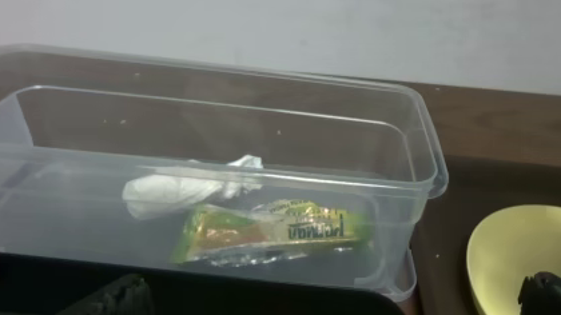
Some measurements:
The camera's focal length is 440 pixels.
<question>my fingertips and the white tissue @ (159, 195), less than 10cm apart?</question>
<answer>no</answer>
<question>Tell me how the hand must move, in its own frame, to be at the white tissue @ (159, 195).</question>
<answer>left by 10.2cm, down by 6.5cm, forward by 14.1cm</answer>
